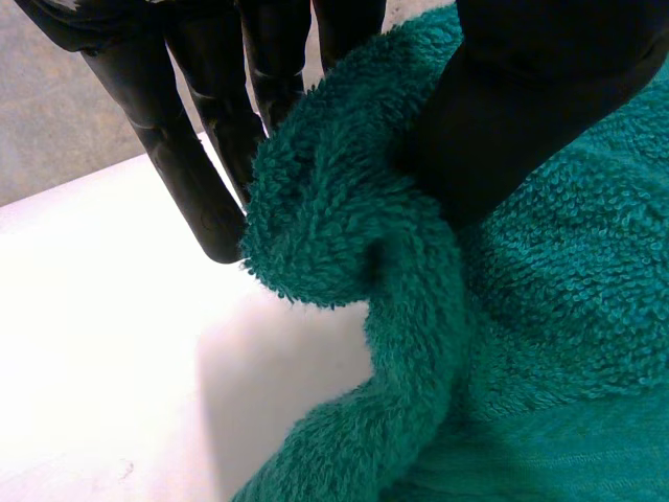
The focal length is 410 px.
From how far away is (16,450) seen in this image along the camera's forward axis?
0.665 ft

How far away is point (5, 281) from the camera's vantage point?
15.07 inches

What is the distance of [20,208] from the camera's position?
0.573 meters

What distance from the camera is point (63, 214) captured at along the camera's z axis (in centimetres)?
50.0

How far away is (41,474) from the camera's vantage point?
18.6cm

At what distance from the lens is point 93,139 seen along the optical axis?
0.610 meters

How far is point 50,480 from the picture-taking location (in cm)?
18.2

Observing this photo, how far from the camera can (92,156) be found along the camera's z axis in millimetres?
620
